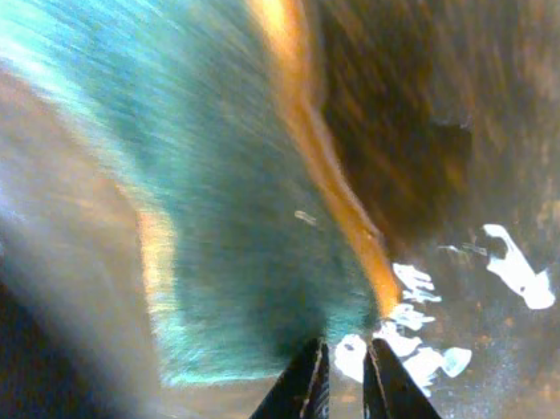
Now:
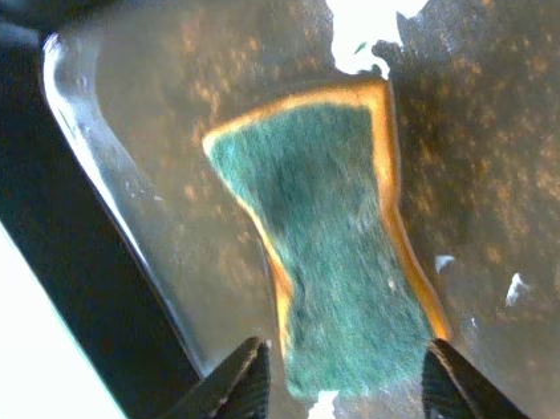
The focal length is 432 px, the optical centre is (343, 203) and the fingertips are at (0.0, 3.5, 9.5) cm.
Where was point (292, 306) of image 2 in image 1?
[166, 260]
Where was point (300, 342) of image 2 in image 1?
[181, 310]
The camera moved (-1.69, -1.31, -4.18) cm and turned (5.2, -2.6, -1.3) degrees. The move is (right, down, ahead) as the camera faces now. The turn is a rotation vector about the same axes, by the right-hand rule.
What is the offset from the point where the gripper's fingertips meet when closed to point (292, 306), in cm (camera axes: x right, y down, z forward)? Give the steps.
Same point in image 1: (166, 260)
Lens distortion: small
With the camera's turn undone = (166, 260) rotated by (-5.2, 2.6, 1.3) degrees = (184, 295)
Disparity in x = 184 - 292 = -108 px
Pixels from centre = 184 - 343 = -159 px
Depth = (focal length * move right - pixels from centre * move ahead) / disparity = (432 * (-1.69) - (-159) * (-4.18)) / (-108) = (-730.08 - 664.62) / (-108) = -1394.7 / (-108) = 12.9 cm
Right of the camera = (x - centre x) * depth / focal length = (292 - 343) * 12.9 / 432 = -1.5 cm
Down from the camera = (y - centre y) * depth / focal length = (306 - 203) * 12.9 / 432 = 3.1 cm
Offset = (right, down, depth) - fingertips = (-1.5, 3.1, 12.9) - (0.0, 3.5, 9.5) = (-1.5, -0.4, 3.4) cm
Between the fingers? no
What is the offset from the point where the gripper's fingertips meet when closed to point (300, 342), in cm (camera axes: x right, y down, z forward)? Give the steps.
Same point in image 1: (181, 310)
Lens distortion: small
With the camera's turn undone = (181, 310) rotated by (-5.2, 2.6, 1.3) degrees = (196, 347)
Disparity in x = 196 - 300 = -104 px
Pixels from centre = 196 - 343 = -147 px
Depth = (focal length * move right - pixels from centre * move ahead) / disparity = (432 * (-1.69) - (-147) * (-4.18)) / (-104) = (-730.08 - 614.46) / (-104) = -1344.54 / (-104) = 12.9 cm
Right of the camera = (x - centre x) * depth / focal length = (300 - 343) * 12.9 / 432 = -1.3 cm
Down from the camera = (y - centre y) * depth / focal length = (342 - 203) * 12.9 / 432 = 4.2 cm
Offset = (right, down, depth) - fingertips = (-1.3, 4.2, 12.9) - (0.0, 3.5, 9.5) = (-1.3, 0.7, 3.4) cm
Between the fingers? no
